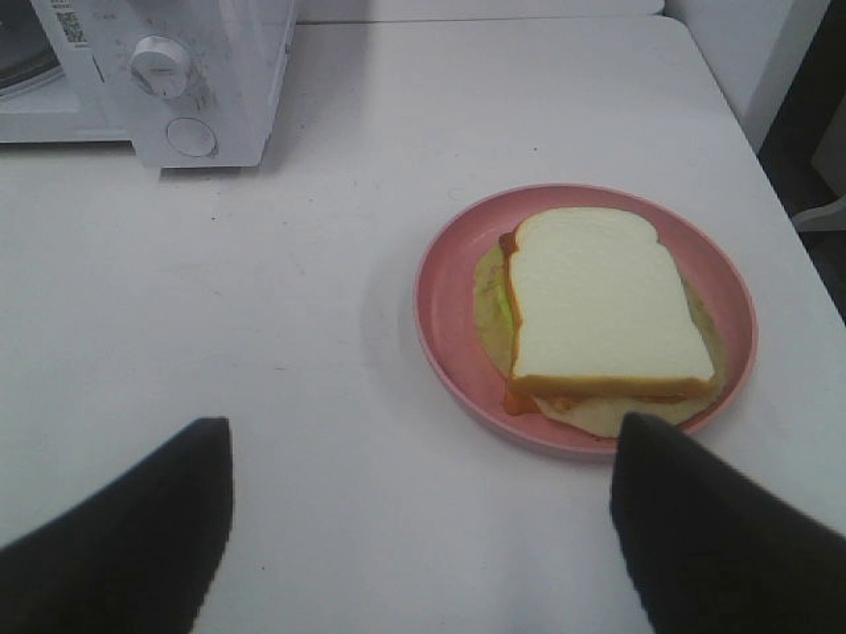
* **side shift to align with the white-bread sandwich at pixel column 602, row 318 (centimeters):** 10.4 right
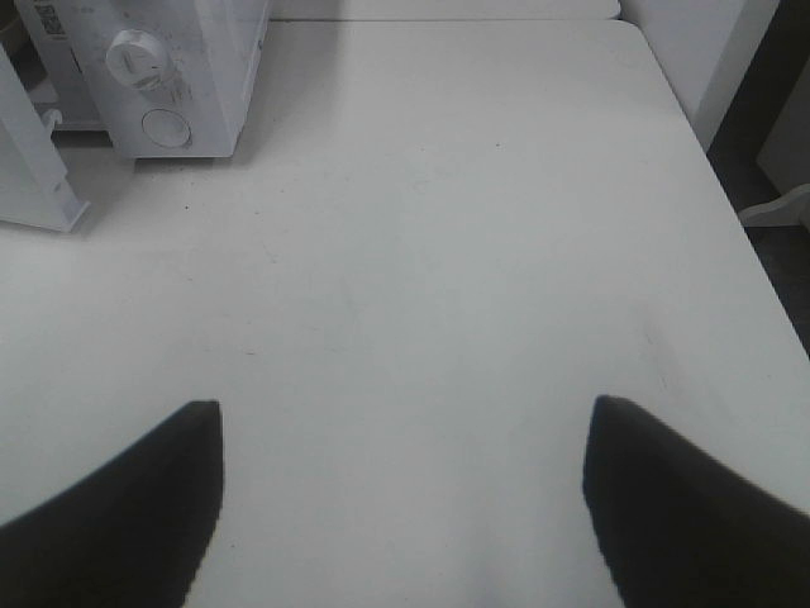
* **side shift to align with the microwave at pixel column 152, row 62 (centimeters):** 16.2 left
